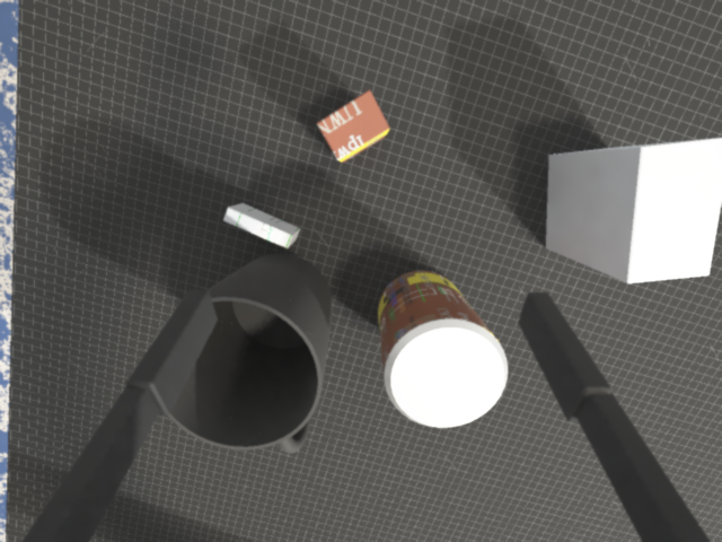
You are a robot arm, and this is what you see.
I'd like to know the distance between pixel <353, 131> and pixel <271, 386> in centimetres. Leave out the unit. 19
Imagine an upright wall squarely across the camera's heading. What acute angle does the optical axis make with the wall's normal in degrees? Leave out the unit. 74
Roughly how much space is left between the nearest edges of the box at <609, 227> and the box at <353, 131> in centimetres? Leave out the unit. 13
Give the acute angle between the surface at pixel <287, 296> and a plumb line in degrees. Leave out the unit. 1
